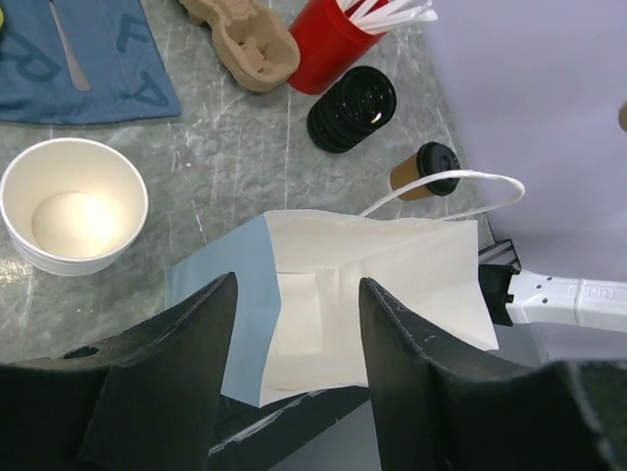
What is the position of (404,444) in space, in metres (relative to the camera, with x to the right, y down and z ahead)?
(0.019, 0.043, 0.079)

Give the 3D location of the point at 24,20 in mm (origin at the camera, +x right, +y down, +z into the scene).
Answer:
(-313, -237, 415)

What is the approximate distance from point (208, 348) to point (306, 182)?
480mm

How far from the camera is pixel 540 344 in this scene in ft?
2.69

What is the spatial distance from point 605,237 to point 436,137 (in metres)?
0.36

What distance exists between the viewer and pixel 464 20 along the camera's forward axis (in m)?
0.79

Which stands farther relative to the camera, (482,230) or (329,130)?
(482,230)

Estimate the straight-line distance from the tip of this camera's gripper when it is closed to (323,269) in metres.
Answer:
0.39

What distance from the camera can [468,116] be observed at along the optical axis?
2.743ft

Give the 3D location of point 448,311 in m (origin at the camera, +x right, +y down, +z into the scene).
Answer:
(0.117, 0.063, 0.328)

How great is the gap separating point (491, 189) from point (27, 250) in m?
0.83

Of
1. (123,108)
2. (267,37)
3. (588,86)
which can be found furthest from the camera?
(588,86)

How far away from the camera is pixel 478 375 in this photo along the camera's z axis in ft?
0.20

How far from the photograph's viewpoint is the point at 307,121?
23.47 inches

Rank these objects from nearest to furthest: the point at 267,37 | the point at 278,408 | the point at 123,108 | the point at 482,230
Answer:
the point at 123,108
the point at 278,408
the point at 267,37
the point at 482,230

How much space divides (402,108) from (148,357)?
74.5cm

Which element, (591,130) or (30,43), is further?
(591,130)

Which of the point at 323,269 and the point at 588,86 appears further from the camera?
the point at 588,86

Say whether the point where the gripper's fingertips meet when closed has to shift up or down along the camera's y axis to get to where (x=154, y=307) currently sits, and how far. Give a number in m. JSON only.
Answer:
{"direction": "down", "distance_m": 0.060}

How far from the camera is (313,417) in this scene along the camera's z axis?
49.9cm

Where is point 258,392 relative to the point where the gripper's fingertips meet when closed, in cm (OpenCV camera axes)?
(-2.3, 6.5, 5.4)

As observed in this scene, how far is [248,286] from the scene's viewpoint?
23.5cm

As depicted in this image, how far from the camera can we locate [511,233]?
2.721 feet

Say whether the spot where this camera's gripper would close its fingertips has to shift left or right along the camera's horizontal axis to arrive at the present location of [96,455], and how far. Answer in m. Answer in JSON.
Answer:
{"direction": "left", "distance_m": 0.029}

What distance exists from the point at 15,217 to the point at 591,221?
84.5 centimetres

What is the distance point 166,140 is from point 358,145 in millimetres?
316

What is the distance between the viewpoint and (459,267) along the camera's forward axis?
32.8 centimetres
